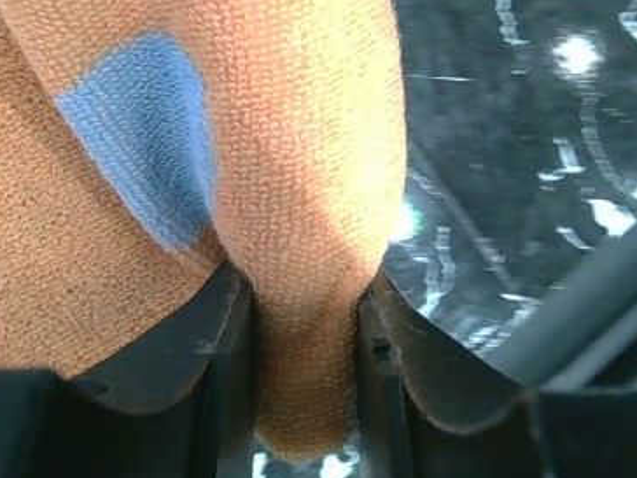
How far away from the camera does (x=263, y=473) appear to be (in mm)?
179

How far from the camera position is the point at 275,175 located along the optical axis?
0.101 meters

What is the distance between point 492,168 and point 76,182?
0.099 m

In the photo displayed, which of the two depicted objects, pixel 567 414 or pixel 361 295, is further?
pixel 361 295

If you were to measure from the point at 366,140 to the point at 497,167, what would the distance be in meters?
0.077

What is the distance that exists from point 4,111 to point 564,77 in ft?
0.420

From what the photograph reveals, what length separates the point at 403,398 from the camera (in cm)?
7.6

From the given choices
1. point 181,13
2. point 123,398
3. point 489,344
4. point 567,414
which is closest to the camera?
point 567,414

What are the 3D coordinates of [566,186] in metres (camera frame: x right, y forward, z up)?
(0.065, 0.177, 0.014)

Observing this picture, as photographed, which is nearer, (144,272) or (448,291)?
(144,272)

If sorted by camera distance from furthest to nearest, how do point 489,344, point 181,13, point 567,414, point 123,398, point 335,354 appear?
1. point 489,344
2. point 335,354
3. point 181,13
4. point 123,398
5. point 567,414

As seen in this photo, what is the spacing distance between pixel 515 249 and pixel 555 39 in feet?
0.178

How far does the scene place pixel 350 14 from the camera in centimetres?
9.6

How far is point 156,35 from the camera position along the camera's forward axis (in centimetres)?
10.2

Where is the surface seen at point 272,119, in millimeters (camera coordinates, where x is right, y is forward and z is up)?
(-7, 97, 17)

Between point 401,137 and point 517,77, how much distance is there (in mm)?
66

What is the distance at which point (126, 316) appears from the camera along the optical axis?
0.134 m

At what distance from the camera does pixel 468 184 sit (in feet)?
0.556

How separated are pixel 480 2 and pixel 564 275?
0.077 meters

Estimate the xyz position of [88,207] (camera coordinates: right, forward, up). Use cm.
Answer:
(-4.3, 12.6, 0.6)

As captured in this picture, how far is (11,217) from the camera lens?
0.408 ft

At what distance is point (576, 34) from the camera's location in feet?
0.541

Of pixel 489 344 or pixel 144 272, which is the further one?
pixel 489 344
